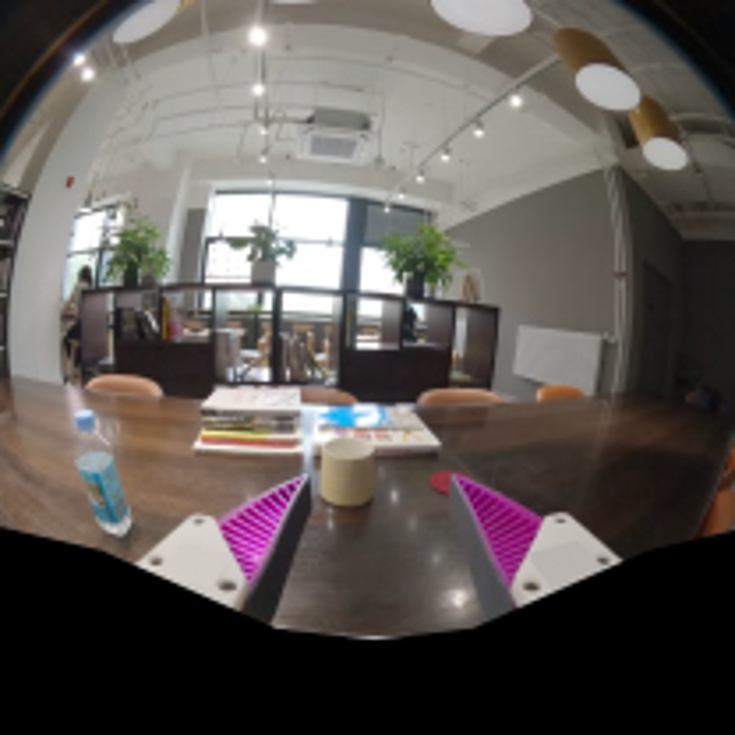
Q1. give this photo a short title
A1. gripper at a bright office table

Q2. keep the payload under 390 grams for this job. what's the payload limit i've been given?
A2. the payload should stay under 390 grams.

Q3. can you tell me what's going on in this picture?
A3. a gripper with two magenta ribbed fingers is over a dark wooden table holding a cup, a bottle and some books, with potted plants and big windows behind.

Q4. Camera-to-dark wooden table at 545,461 range?
A4. approximately 0.62m

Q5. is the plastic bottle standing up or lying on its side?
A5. standing upright

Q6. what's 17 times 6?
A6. it's 102

